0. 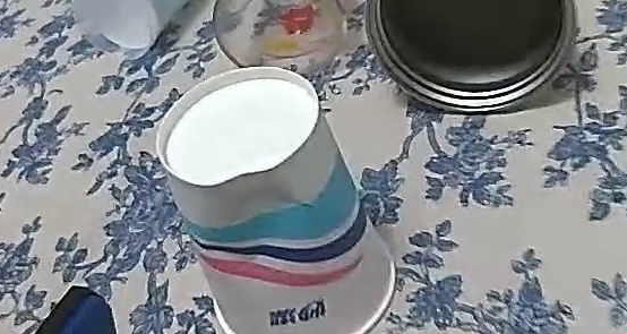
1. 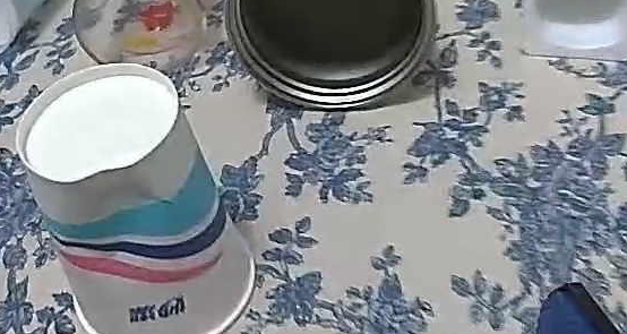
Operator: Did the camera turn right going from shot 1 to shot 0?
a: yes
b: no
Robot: b
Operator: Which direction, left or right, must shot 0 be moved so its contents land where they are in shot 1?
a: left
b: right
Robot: a
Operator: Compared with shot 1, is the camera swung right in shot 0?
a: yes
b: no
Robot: b
